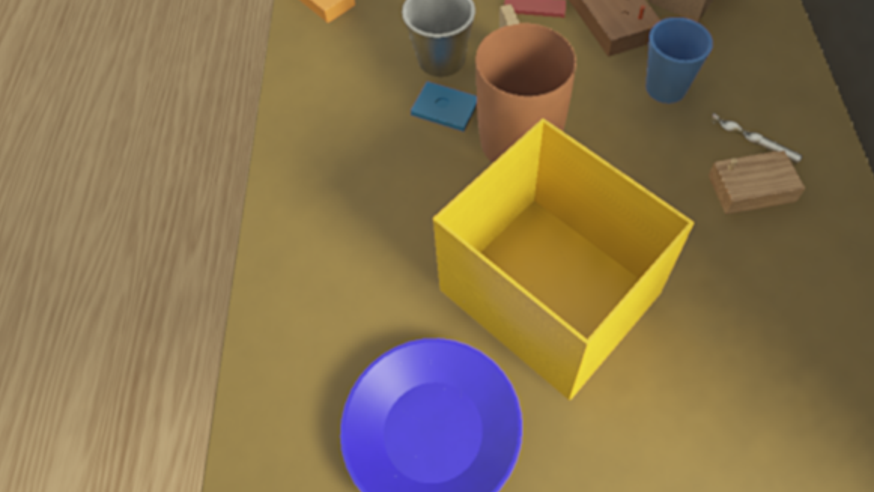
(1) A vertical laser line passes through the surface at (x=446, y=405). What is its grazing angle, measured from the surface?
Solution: about 90°
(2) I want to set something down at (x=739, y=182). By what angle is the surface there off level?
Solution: about 0°
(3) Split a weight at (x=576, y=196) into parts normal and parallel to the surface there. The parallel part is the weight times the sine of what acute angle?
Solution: about 90°
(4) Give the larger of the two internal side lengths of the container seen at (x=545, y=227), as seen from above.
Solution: about 0.154 metres
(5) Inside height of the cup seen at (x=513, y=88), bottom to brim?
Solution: about 0.126 metres
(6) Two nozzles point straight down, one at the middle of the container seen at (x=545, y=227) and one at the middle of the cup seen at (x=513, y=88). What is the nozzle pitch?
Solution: about 0.182 metres
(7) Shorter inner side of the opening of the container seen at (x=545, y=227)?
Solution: about 0.135 metres
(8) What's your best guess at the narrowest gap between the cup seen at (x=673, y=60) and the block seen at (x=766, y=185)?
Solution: about 0.098 metres
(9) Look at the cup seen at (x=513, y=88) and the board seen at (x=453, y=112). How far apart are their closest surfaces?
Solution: about 0.017 metres
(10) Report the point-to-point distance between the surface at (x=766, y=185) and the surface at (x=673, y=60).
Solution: about 0.158 metres
